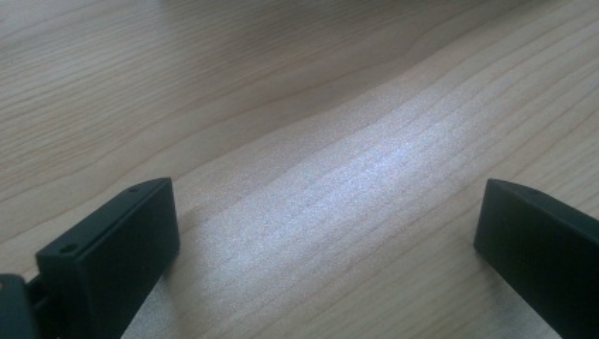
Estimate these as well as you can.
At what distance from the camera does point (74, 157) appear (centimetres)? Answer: 14.3cm
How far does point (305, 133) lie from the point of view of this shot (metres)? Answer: 0.149m
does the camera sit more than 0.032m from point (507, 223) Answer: yes
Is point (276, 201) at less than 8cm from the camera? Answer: no
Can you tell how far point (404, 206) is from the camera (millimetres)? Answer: 131mm
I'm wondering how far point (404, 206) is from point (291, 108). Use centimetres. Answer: 7.3cm
